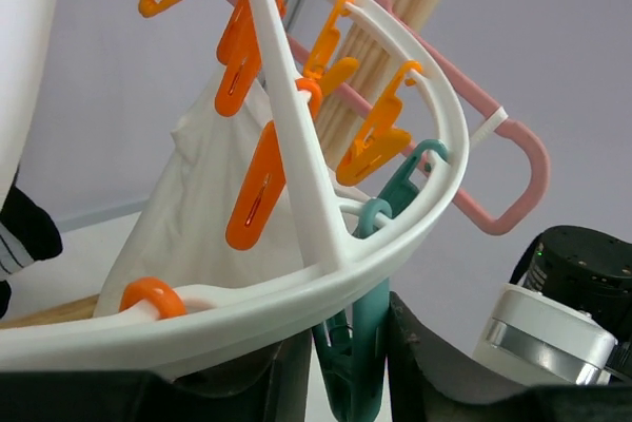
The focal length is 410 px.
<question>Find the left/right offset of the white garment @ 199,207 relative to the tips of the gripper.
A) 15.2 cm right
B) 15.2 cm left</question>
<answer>B) 15.2 cm left</answer>
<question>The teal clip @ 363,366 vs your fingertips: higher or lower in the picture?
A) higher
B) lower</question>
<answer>B) lower</answer>
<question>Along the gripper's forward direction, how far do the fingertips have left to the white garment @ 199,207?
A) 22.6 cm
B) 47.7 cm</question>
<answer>A) 22.6 cm</answer>
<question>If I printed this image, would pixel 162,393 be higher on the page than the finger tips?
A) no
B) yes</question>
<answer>A) no</answer>
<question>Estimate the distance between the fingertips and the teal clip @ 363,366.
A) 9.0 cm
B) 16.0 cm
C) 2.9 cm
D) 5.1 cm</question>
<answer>C) 2.9 cm</answer>
